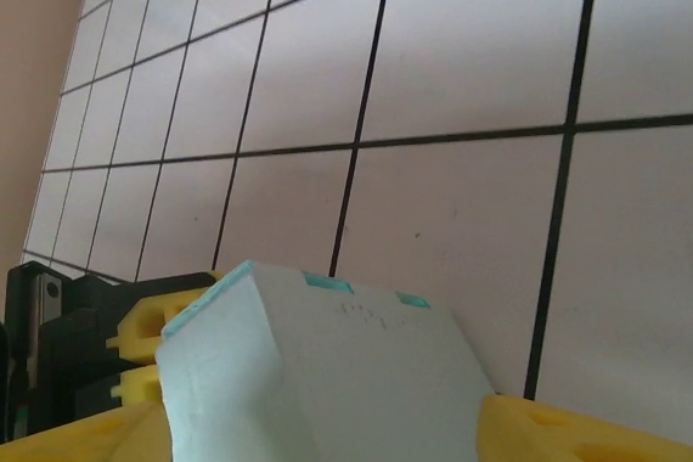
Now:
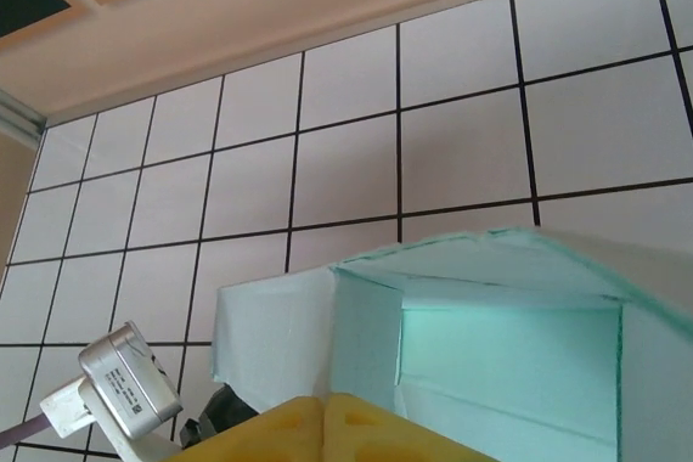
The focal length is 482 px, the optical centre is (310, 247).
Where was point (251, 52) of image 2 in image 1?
out of view
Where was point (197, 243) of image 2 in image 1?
[185, 46]
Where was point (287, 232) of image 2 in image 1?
[264, 15]
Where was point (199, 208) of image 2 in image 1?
[193, 3]
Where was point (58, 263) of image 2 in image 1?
[90, 87]
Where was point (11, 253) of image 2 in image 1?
[65, 83]
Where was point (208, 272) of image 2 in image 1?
[189, 79]
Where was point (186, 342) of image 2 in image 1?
[163, 159]
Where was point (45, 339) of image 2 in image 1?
[75, 164]
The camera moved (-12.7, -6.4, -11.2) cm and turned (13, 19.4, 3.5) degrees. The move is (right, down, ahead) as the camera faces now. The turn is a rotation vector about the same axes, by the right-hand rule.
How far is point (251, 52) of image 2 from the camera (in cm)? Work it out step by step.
Same point in image 1: out of view, so can't triangulate
Depth by eye ≈ 53.1 cm
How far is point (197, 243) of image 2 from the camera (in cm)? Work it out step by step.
Same point in image 1: (185, 46)
Lens distortion: small
Corrected for the turn = (185, 46) rotated by (-13, -19.4, -3.5) degrees = (-8, 158)
Disparity in x = -8 - 197 = -205 px
Pixels from centre = -8 - 310 = -318 px
Depth = (focal length · move right - pixels from centre · move ahead) / disparity = (482 · (-12.7) - (-318) · (-11.2)) / (-205) = (-6121.4 - 3561.6) / (-205) = -9683 / (-205) = 47.2 cm
